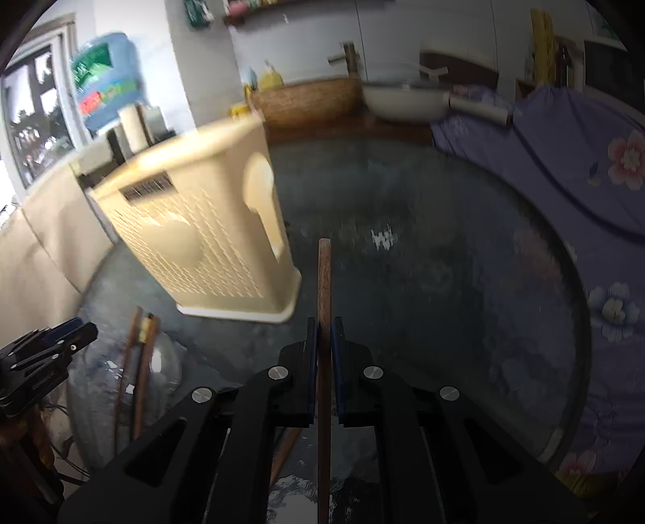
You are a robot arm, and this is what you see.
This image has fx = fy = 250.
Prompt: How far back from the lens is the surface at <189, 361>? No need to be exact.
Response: ~194 millimetres

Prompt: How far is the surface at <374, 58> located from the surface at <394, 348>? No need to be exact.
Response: ~1091 millimetres

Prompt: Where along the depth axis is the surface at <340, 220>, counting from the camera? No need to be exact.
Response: ~313 millimetres

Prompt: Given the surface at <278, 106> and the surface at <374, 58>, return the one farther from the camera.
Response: the surface at <374, 58>

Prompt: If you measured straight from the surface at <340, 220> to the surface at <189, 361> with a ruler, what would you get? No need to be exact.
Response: ~239 millimetres

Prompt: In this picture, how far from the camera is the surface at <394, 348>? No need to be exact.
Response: ~181 millimetres

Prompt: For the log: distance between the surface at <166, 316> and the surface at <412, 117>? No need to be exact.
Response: ~706 millimetres

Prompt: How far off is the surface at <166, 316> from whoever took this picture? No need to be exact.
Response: ~238 millimetres

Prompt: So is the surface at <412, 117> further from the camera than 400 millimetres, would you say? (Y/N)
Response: Y

